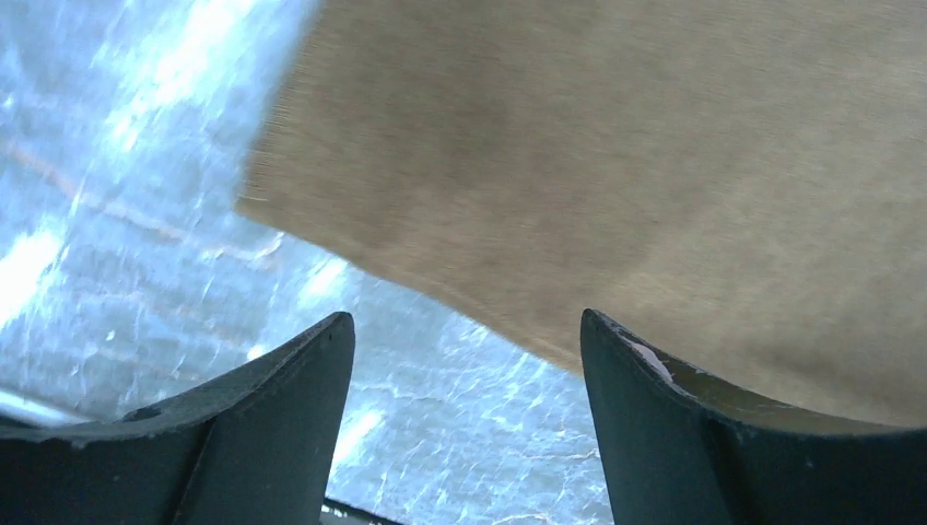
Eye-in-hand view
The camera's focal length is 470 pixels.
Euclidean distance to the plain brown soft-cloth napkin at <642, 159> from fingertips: 10.3 centimeters.
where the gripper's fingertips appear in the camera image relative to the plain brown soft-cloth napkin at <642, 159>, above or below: Below.
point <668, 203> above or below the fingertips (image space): Above.
